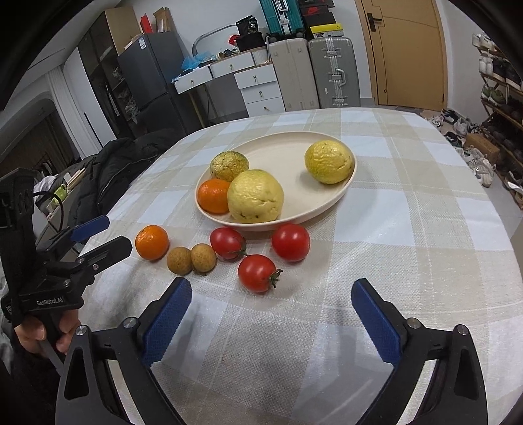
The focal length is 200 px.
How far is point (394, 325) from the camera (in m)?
0.06
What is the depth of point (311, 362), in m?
0.11
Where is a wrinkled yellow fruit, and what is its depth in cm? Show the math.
Location: (255, 195)
Edges: (227, 198), (283, 194)
Apparent size = sqrt((283 - 227)^2 + (198 - 194)^2) = 56 px
Physical size ≈ 5.2 cm
Depth = focal length * physical size / apparent size = 200 * 5.2 / 56 = 18.6 cm
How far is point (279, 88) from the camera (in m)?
1.47
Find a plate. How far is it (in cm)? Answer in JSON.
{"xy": [278, 154], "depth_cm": 29.7}
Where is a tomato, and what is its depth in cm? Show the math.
Location: (258, 273)
Edges: (239, 265), (276, 281)
Apparent size = sqrt((276 - 239)^2 + (281 - 265)^2) = 40 px
Physical size ≈ 3.2 cm
Depth = focal length * physical size / apparent size = 200 * 3.2 / 40 = 16.0 cm
